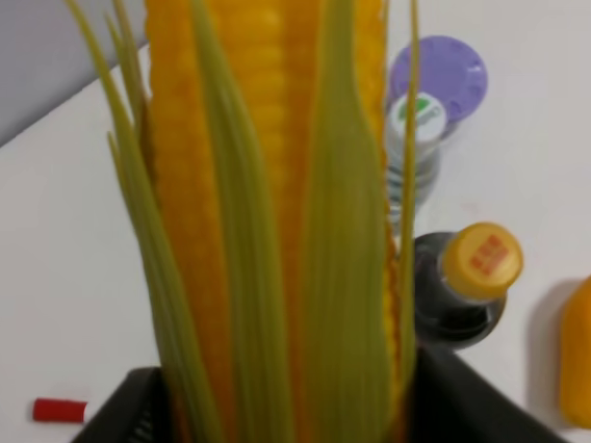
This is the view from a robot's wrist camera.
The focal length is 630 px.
Please report the distance between the lens and the surface at (550,384). Report lengths in cm. Leave out the unit.
49.4
I'd like the distance from the camera to the surface at (146,323). Report lengths in cm. Leave out the unit.
51.6
what depth is the surface at (425,9) at
Report lengths in cm. Leave out the unit.
60.4
